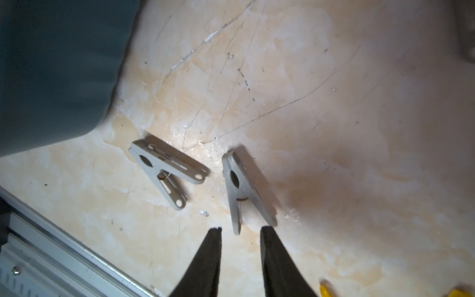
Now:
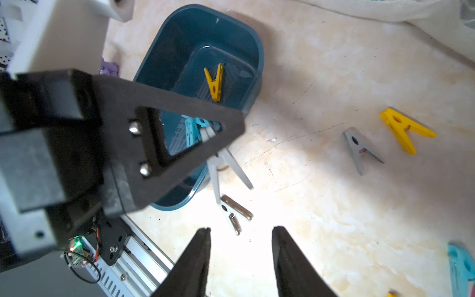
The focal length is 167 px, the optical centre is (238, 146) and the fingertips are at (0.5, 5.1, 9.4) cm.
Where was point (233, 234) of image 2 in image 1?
[172, 205]
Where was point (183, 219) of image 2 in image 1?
[85, 182]
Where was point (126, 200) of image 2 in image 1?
out of view
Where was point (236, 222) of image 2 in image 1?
[178, 186]
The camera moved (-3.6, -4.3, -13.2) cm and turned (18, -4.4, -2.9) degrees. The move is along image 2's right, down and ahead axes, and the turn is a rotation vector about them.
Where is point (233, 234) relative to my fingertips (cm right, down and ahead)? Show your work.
Match in image 1: (172, 205)
Lens distortion: small
Without the rotation = (172, 205) rotated by (-18, 4.4, 2.9) degrees = (171, 267)
Shift in x = 171 - 233 = -62 px
Pixels from centre = 171 - 238 = -67 px
Depth = (focal length * move right - pixels from centre * move ahead) / shift = (167 * (-3.6) - (-67) * (-13.2)) / (-62) = (-601.2 - 884.4) / (-62) = -1485.6 / (-62) = 24.0 cm
Right of the camera ~ -0.7 cm
Down from the camera ~ 11.8 cm
From the fingertips = (right, down, depth) - fingertips = (-0.7, 11.8, 24.0) - (0.5, 5.1, 9.4) = (-1.2, 6.7, 14.6) cm
If I closed now, would that point be between the fingertips? no
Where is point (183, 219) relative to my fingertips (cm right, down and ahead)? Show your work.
Match in image 1: (85, 182)
Lens distortion: small
Without the rotation = (85, 182) rotated by (-18, 4.4, 2.9) degrees = (88, 230)
Shift in x = 88 - 183 = -95 px
Pixels from centre = 88 - 238 = -150 px
Depth = (focal length * move right - pixels from centre * move ahead) / shift = (167 * (-3.6) - (-150) * (-13.2)) / (-95) = (-601.2 - 1980) / (-95) = -2581.2 / (-95) = 27.2 cm
Right of the camera ~ -8.9 cm
Down from the camera ~ 11.1 cm
From the fingertips = (right, down, depth) - fingertips = (-8.9, 11.1, 27.2) - (0.5, 5.1, 9.4) = (-9.4, 6.0, 17.8) cm
If I closed now, would that point be between the fingertips? no
